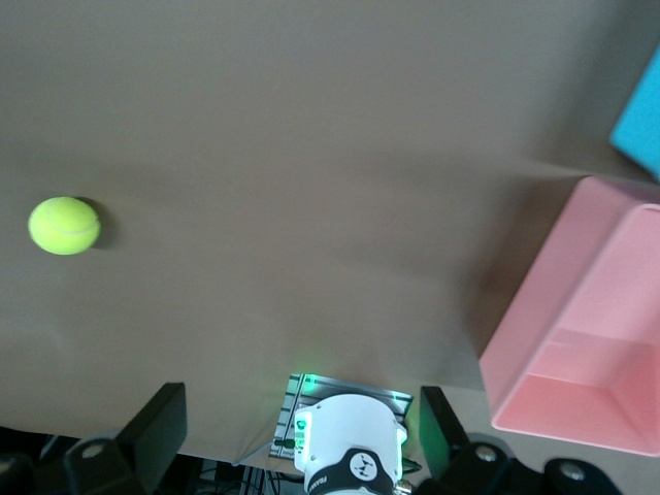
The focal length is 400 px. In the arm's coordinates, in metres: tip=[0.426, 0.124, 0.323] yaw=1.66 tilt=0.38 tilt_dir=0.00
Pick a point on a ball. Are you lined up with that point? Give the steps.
Ball: pixel (63, 225)
Going straight down, the gripper lands at: (329, 169)
Gap right in the picture ≈ -0.291 m
Gap up in the picture ≈ -0.049 m
Picture right, in the arm's axes = (cos(yaw), sin(yaw)) = (cos(1.66), sin(1.66)) = (-0.089, 0.996)
Picture up, in the arm's axes = (-sin(yaw), cos(yaw)) = (-0.996, -0.089)
Move = gap right × picture right + gap up × picture up = -0.291 × (-0.089, 0.996) + (-0.049) × (-0.996, -0.089) = (0.075, -0.285) m
Goal = tip + move = (0.426, 0.124) + (0.075, -0.285) = (0.501, -0.161) m
Distance to move = √(0.075² + (-0.285)²) = 0.295 m
Lined up (within 0.02 m)? 0.295 ≥ 0.02, so no
